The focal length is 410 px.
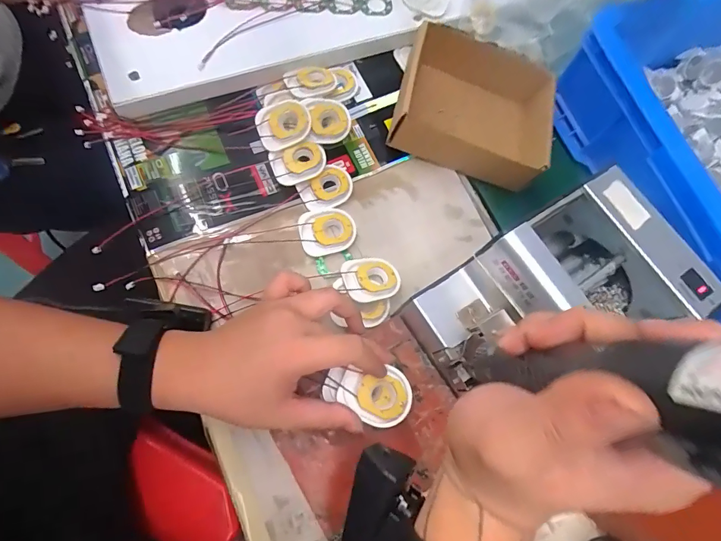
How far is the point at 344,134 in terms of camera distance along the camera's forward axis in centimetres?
44.4

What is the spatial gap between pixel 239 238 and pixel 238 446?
193mm

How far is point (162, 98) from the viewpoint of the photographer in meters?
0.423

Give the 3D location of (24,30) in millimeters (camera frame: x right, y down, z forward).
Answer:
(-443, -316, 516)

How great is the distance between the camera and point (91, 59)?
17.36 inches

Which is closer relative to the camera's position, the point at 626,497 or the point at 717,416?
the point at 717,416

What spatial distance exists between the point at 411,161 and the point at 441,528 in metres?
0.360

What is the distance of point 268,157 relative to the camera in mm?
431

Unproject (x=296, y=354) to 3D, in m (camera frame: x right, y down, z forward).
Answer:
(-0.045, 0.058, 0.284)

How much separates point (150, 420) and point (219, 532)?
0.163 metres

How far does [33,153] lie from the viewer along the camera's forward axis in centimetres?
54.8

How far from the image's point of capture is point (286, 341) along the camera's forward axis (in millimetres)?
287

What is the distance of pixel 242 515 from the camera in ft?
1.109

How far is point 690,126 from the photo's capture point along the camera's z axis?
0.496 m

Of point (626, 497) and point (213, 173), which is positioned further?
point (213, 173)

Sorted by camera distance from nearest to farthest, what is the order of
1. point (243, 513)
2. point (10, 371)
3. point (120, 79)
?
point (10, 371)
point (243, 513)
point (120, 79)

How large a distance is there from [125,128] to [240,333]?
277 mm

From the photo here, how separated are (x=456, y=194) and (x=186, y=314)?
0.301 metres

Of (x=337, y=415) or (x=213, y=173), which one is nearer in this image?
(x=337, y=415)

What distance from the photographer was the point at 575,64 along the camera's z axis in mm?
460

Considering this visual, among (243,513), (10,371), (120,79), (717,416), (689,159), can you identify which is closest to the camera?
(717,416)

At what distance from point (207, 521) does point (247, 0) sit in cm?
62.3

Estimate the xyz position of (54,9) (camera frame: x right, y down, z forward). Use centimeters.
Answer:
(-34.0, -29.0, 43.7)
